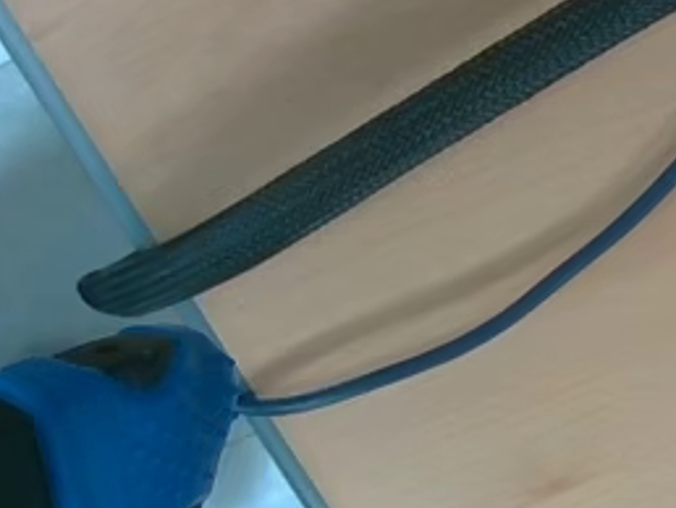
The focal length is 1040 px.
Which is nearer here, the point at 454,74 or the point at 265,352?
the point at 454,74

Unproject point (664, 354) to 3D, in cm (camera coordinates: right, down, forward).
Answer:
(9.7, 3.0, 29.8)

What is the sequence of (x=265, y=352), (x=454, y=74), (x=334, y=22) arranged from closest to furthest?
(x=454, y=74) → (x=334, y=22) → (x=265, y=352)

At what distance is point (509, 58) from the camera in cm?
25.2

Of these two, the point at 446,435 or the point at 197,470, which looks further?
the point at 446,435

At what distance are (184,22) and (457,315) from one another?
109 mm

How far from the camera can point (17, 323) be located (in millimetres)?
1162

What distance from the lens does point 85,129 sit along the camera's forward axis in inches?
11.87

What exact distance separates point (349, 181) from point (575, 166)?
64 millimetres

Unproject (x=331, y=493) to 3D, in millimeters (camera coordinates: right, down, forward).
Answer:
(-2, 77, 331)

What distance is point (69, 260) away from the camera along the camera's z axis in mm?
1129

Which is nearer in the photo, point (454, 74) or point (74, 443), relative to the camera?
point (74, 443)

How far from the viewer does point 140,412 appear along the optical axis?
4.05 inches

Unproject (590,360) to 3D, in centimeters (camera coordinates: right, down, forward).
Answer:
(7.6, 3.2, 30.2)

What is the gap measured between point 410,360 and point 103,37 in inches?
4.73

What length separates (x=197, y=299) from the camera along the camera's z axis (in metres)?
0.313

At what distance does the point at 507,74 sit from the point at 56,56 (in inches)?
4.80

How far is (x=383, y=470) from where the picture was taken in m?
0.325

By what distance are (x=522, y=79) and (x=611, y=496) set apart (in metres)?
0.142

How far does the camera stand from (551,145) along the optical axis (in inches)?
11.11

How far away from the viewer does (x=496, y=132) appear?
0.929 feet

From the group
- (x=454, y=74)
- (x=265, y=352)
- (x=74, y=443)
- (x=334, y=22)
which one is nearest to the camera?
(x=74, y=443)

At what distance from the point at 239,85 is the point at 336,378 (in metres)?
0.090
